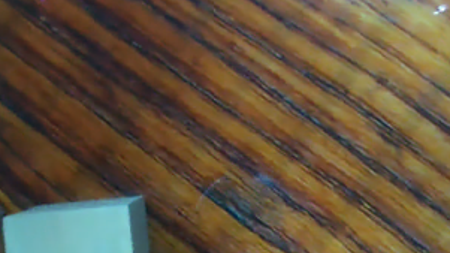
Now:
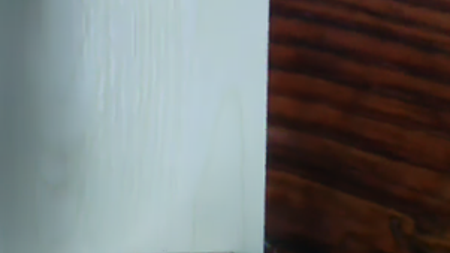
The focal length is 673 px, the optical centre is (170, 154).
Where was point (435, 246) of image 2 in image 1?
out of view
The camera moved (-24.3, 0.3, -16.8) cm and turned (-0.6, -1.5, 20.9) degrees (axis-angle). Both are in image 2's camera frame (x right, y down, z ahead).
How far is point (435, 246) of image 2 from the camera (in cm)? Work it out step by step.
Match in image 1: out of view, so can't triangulate
Depth by eye ≈ 53.0 cm
